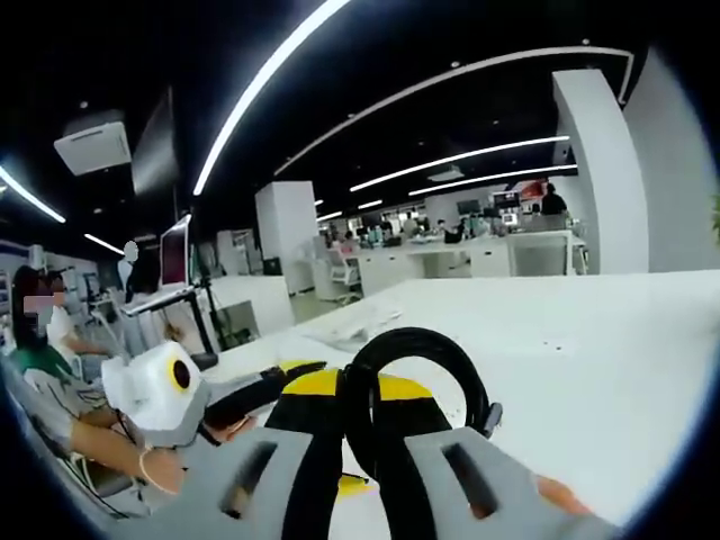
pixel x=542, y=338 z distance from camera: 36 centimeters
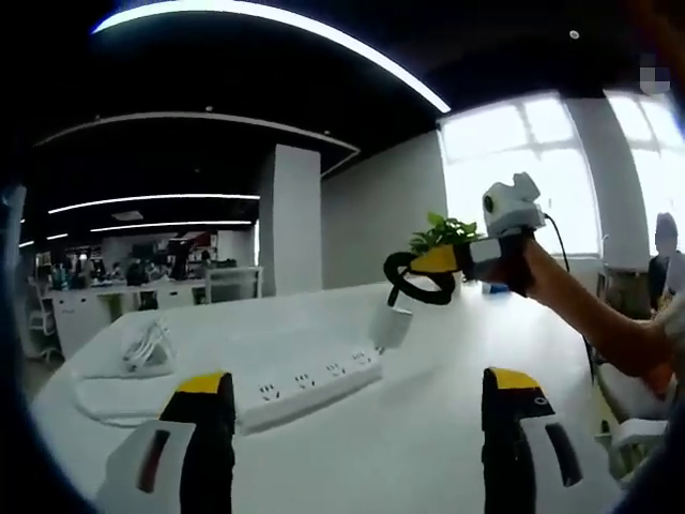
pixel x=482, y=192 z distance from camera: 207 centimeters
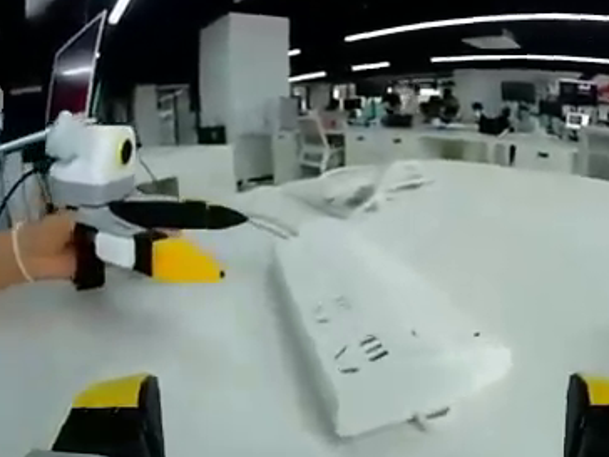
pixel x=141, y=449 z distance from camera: 6 centimeters
